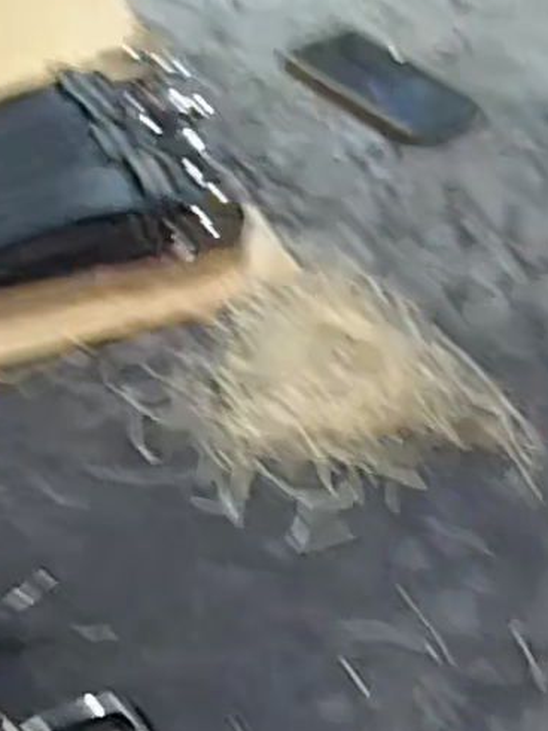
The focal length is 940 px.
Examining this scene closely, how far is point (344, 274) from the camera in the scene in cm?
59.9

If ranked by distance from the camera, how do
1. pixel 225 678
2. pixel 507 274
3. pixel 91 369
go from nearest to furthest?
pixel 225 678, pixel 91 369, pixel 507 274

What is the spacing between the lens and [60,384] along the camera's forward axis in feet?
1.74

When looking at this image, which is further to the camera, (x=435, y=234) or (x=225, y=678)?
(x=435, y=234)

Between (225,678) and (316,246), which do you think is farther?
(316,246)

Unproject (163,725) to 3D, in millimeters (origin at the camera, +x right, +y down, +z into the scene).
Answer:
(-47, 152, 393)

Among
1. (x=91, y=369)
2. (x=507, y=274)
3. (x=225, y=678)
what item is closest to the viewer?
(x=225, y=678)

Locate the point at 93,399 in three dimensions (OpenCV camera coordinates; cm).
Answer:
(-10.0, 2.0, 52.3)

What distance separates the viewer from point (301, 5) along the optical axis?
88.2 centimetres

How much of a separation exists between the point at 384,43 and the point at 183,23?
0.590ft

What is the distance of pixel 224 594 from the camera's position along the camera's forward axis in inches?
17.26

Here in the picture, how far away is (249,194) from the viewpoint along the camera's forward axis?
645 mm

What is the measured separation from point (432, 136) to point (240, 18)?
0.24 meters

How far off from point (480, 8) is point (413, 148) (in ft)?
0.84

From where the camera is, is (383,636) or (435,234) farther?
(435,234)

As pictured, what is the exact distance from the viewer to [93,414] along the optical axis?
1.692ft

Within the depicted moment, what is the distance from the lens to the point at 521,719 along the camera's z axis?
1.316ft

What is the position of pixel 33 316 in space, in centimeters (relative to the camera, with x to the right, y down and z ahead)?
(-14.4, -2.9, 56.8)

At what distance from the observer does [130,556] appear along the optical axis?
45.2 centimetres

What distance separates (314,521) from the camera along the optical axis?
472mm

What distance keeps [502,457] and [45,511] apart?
239 millimetres

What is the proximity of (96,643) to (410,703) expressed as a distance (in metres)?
0.14

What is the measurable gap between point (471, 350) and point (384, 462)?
0.11 metres
